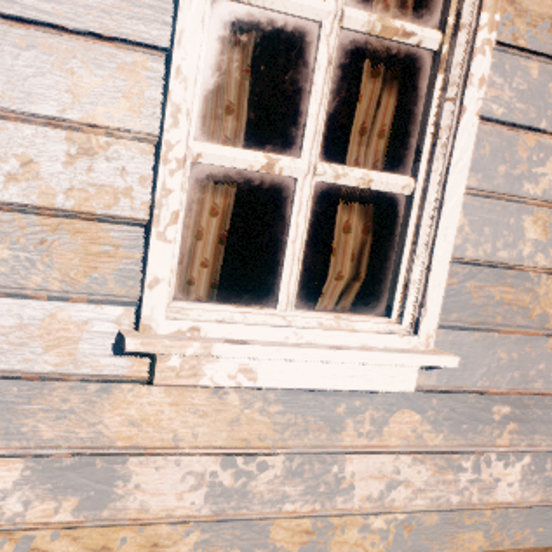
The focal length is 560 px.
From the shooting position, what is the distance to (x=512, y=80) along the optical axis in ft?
6.22

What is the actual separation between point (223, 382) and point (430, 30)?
120 cm

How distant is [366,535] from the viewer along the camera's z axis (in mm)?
1929

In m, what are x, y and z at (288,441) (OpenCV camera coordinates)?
(0.02, 0.50, 1.72)

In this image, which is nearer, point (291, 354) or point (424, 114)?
point (291, 354)

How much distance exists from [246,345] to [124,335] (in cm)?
33

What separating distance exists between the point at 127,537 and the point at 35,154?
110 cm

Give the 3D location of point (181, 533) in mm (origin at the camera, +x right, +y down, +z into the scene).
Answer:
(-286, 770, 1616)

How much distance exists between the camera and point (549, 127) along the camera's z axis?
77.8 inches

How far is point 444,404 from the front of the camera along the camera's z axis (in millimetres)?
1992

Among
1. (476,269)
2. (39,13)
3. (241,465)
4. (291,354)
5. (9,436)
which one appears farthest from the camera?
(476,269)

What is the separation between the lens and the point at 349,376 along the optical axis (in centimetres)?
172

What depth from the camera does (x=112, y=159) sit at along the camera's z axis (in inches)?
53.6

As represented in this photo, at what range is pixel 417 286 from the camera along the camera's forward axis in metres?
1.84

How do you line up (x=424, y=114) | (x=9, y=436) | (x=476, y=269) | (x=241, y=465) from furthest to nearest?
(x=476, y=269) → (x=424, y=114) → (x=241, y=465) → (x=9, y=436)

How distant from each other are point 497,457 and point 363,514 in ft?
1.82

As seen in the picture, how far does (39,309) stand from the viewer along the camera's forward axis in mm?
1331

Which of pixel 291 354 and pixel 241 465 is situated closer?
pixel 291 354

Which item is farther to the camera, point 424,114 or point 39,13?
point 424,114

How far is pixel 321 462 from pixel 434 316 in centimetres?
57

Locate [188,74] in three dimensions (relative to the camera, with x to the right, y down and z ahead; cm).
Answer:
(-22, -50, 138)

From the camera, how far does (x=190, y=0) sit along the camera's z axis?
1352mm

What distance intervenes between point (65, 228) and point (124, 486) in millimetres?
743
